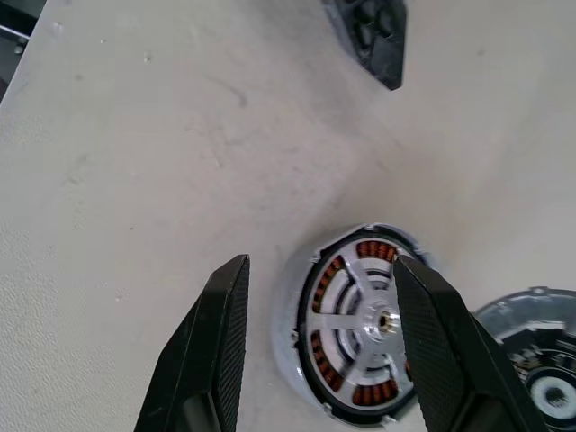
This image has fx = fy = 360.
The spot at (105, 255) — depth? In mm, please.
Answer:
Somewhere near 162mm.
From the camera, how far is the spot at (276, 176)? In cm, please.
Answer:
Approximately 19.5cm.
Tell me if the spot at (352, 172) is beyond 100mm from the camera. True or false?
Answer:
True
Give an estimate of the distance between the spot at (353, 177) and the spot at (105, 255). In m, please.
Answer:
approx 0.135m
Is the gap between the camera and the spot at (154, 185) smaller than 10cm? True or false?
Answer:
False
